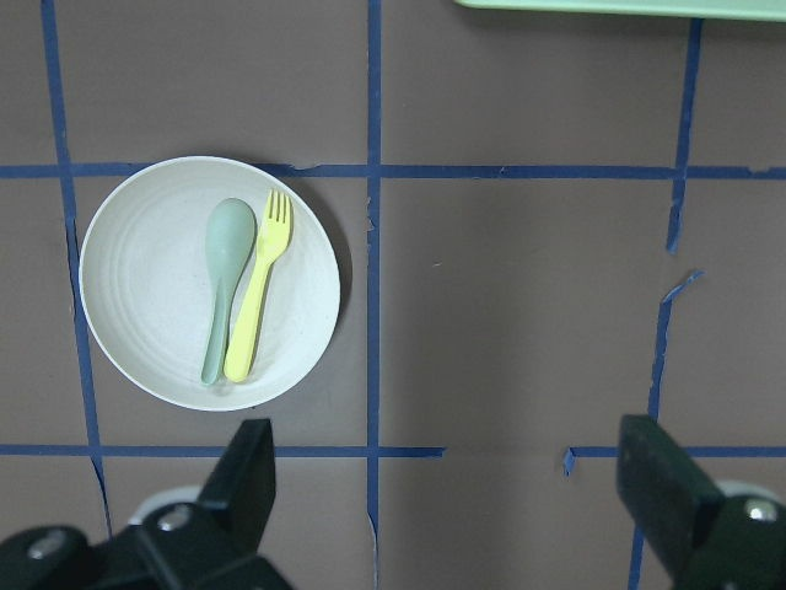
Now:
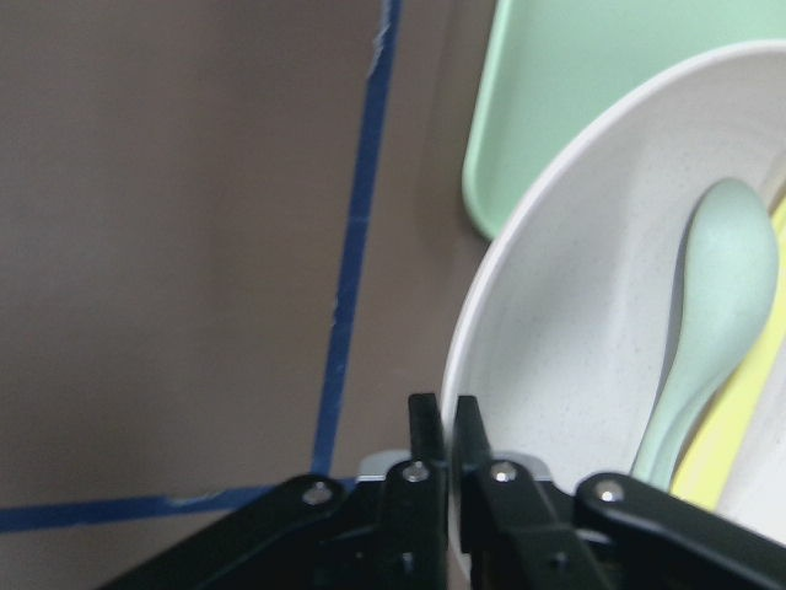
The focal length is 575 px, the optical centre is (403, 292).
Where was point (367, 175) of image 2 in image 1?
out of view
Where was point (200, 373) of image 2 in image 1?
[300, 99]
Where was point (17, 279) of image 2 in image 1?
[214, 50]
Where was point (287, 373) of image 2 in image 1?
[347, 100]
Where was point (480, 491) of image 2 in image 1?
on the gripper
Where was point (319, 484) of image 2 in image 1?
on the gripper
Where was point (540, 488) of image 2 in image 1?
on the gripper
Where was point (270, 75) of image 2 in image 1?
out of view
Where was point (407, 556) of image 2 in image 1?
on the gripper
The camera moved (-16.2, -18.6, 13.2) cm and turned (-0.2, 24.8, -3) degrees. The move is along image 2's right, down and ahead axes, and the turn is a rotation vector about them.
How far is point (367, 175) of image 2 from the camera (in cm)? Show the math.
Match in image 1: out of view, so can't triangulate
Estimated depth ≈ 23.7 cm
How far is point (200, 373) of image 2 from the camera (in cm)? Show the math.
Match in image 1: (300, 99)
Lens distortion: small
Corrected for the turn = (300, 99) rotated by (0.2, -24.8, 3) degrees = (15, 45)
Shift in y = 45 - 373 = -328 px
Pixels from centre = 45 - 292 = -247 px
Depth = (focal length * move down - pixels from centre * move ahead) / shift = (575 * (-18.6) - (-247) * 13.2) / (-328) = (-10695 - (-3260.4)) / (-328) = -7434.6 / (-328) = 22.7 cm
